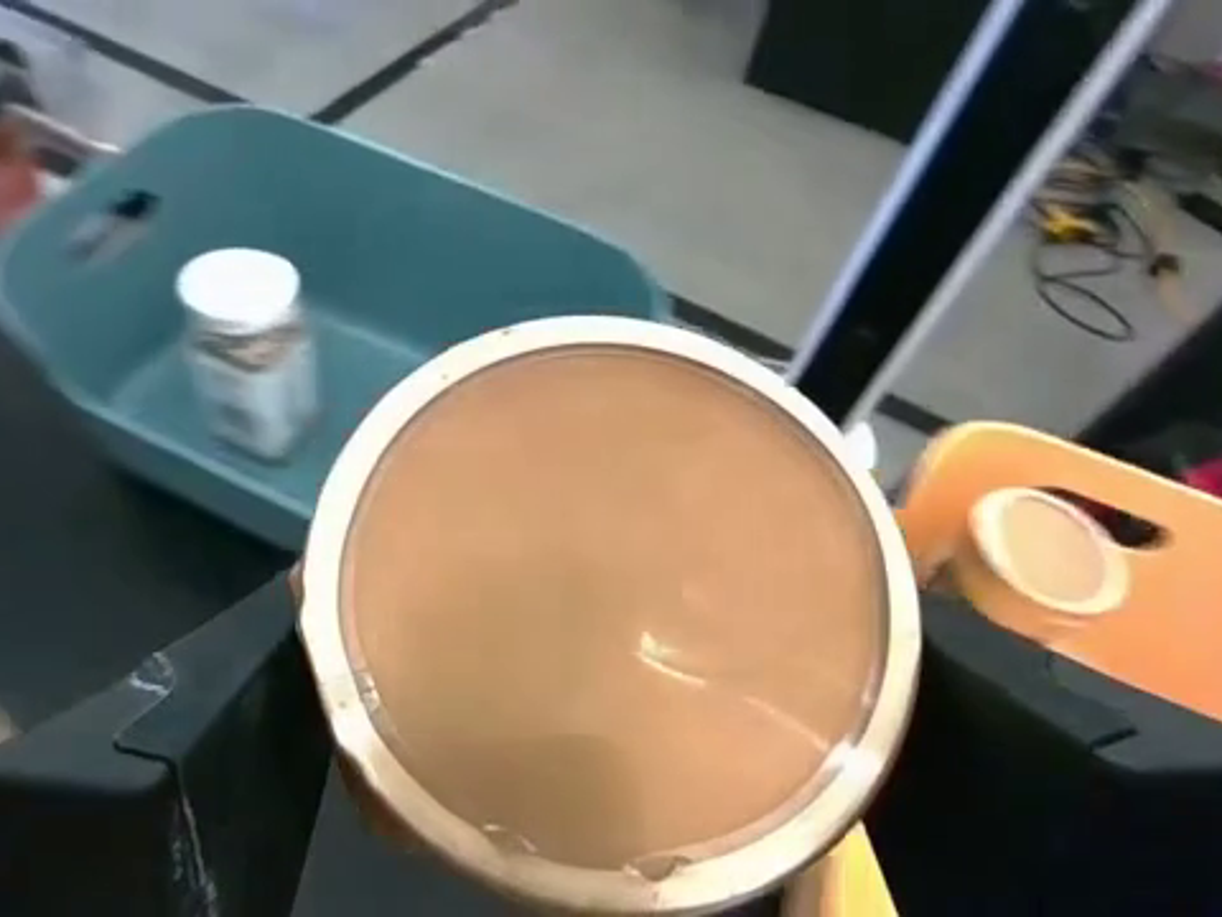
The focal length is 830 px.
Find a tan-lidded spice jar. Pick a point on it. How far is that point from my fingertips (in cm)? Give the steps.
Where the fingertips would meet: at (595, 594), depth ~ 10.9 cm
Tan-lidded spice jar: at (609, 599), depth ~ 8.1 cm
Ahead = object depth - fingertip depth = 8.1 - 10.9 = -2.8 cm
Right of the fingertips ~ -0.1 cm
Down from the fingertips ~ -0.4 cm
Distance = sqrt(ahead**2 + right**2 + down**2) = sqrt((-2.8)**2 + (-0.1)**2 + (-0.4)**2) = 2.8 cm
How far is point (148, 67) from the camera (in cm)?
221.3
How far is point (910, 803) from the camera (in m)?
0.081
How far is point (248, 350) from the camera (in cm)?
37.2
